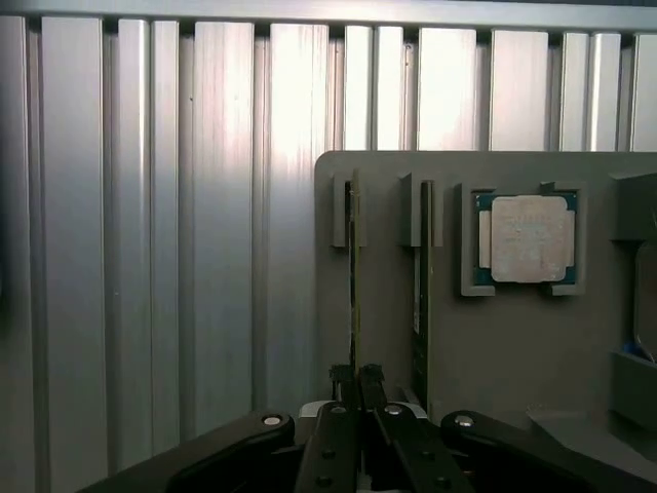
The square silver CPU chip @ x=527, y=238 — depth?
Approximately 19.9 cm.
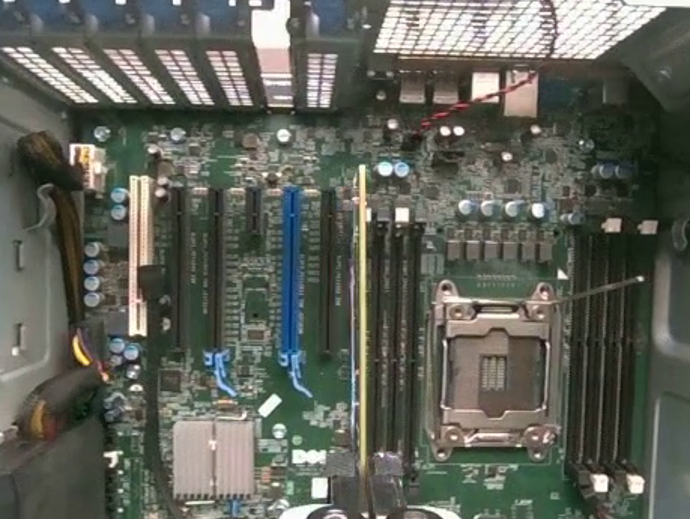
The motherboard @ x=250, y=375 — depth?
Approximately 33.2 cm.
